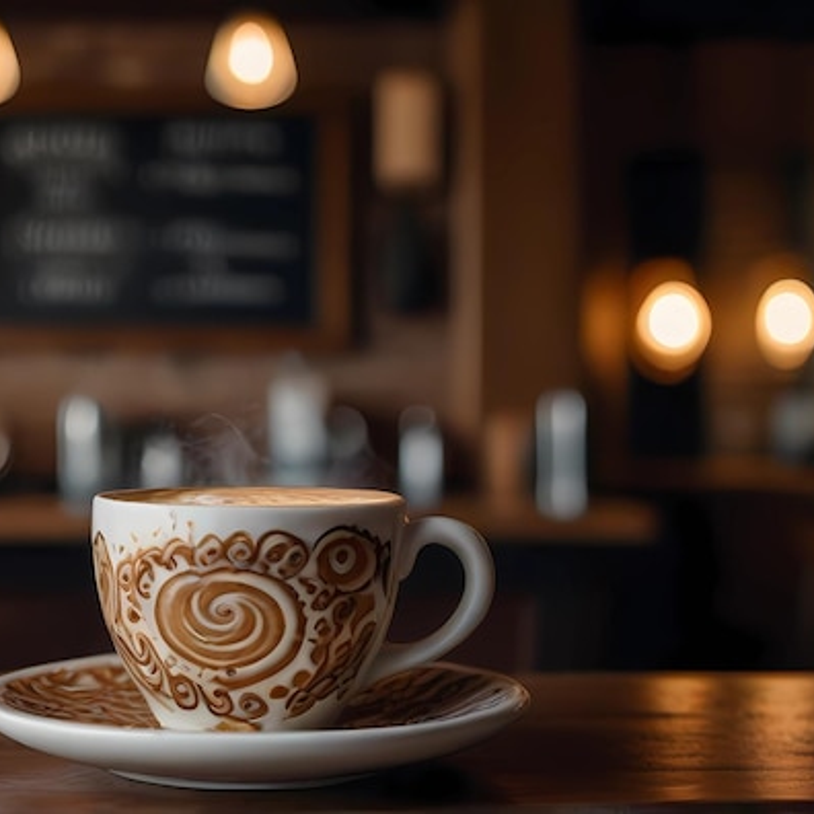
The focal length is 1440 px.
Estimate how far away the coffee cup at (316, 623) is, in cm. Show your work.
Edges: (94, 583), (495, 583)
Actual span: about 21.6 cm
Apparent span = 495 - 94 = 401 px
Distance = focal length * actual span / apparent span = 1440 * 21.6 / 401 = 77.6 cm
